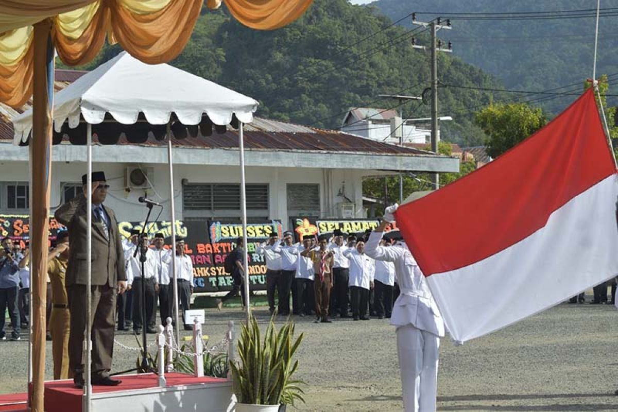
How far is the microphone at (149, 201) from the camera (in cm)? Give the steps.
Edge pixels: (138, 197), (161, 206)
True span parallel to the image plane ≈ 30.2 cm
Apparent span = √((161 - 138)² + (206 - 197)²) = 25 px
Focal length ≈ 970 px
Depth = focal length × true span / apparent span = 970 × 30.2 / 25 = 1171.8 cm
